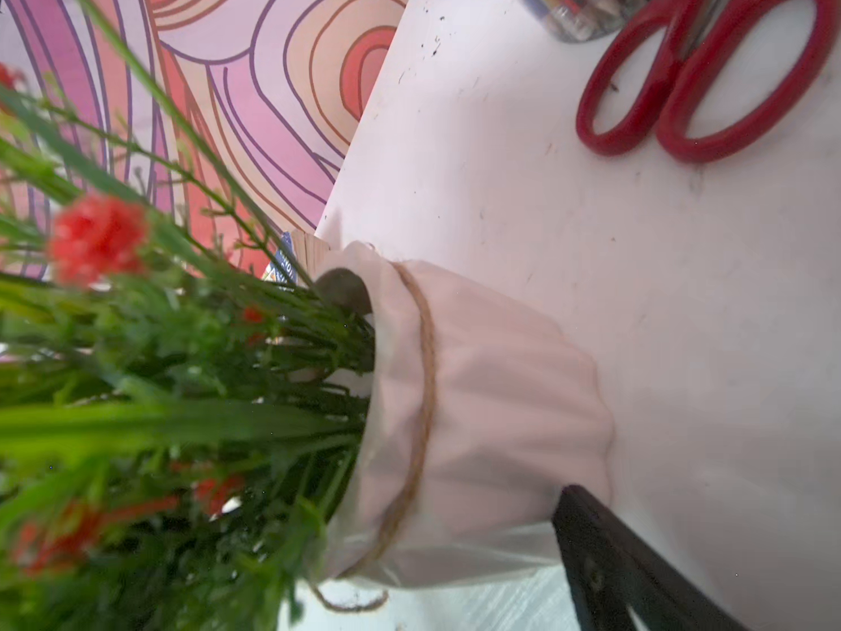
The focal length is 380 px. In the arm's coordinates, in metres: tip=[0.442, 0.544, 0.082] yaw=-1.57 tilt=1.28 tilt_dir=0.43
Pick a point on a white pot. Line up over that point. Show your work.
White pot: at (501, 467)
Going straight down, the gripper lands at: (538, 523)
Gap right in the image: about 0.022 m, ignoring height (the point only appears left of the landing spot because of the viewpoint)
Gap up in the image: about 0.009 m
Image right, in the arm's axes = (cos(yaw), sin(yaw)) = (cos(-1.57), sin(-1.57)) = (0.001, -1.000)
Image up, in the arm's axes = (-sin(yaw), cos(yaw)) = (1.000, 0.001)
Move = gap right * image right + gap up * image up = 0.022 * (0.001, -1.000) + 0.009 * (1.000, 0.001) = (0.009, -0.022) m
New position = tip + move = (0.442, 0.544) + (0.009, -0.022) = (0.451, 0.522) m
Length of the move = sqrt(0.009^2 + (-0.022)^2) = 0.024 m
Lined up already (within 0.02 m)? 0.024 >= 0.02, so no
